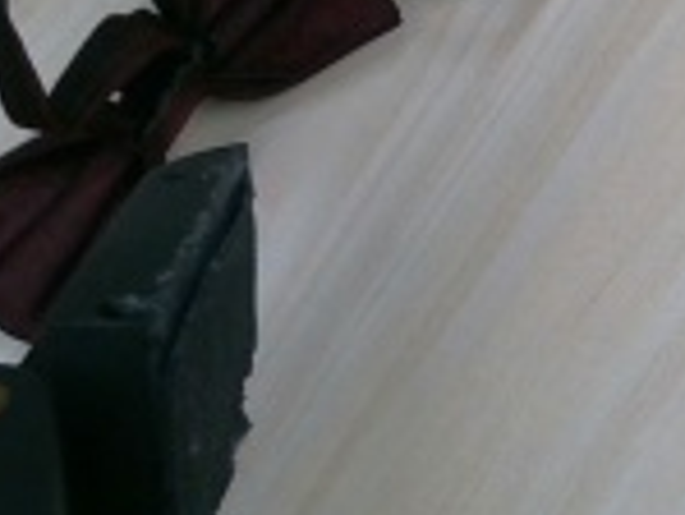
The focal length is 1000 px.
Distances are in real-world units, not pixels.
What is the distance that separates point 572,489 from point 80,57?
139 mm

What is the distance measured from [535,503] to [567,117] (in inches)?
3.51

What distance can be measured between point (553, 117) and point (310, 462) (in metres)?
0.098

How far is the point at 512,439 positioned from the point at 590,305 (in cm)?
3.5

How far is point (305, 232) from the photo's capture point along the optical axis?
23.6cm

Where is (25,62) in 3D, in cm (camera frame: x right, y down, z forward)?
(-5.7, -3.6, 18.2)

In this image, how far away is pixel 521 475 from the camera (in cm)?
22.3

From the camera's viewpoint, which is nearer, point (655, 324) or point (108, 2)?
point (655, 324)

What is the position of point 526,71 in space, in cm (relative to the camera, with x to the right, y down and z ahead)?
(4.5, -4.6, 23.9)

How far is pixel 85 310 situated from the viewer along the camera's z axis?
7.6cm

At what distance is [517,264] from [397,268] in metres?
0.028

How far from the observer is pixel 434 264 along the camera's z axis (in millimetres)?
233

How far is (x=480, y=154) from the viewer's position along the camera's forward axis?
0.236 meters

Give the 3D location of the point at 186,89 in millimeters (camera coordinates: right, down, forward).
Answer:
(-35, -38, 225)

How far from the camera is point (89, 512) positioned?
0.077 meters

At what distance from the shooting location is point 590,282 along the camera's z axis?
0.750 feet

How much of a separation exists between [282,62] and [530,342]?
0.088m

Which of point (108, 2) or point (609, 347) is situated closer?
point (609, 347)

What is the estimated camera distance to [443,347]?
0.229 m

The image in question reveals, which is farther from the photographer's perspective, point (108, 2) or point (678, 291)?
point (108, 2)

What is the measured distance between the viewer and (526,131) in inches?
9.29
